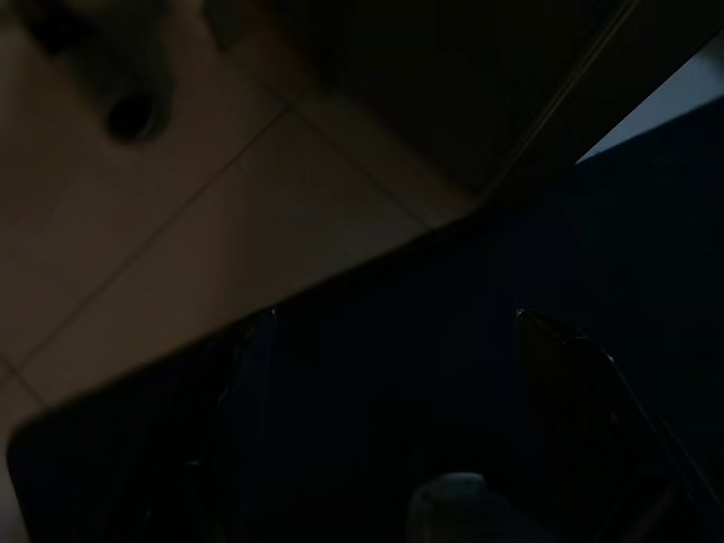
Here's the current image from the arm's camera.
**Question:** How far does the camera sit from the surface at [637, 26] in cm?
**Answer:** 29.6

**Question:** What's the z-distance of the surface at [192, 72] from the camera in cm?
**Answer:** 76.0

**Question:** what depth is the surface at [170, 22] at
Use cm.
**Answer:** 77.8

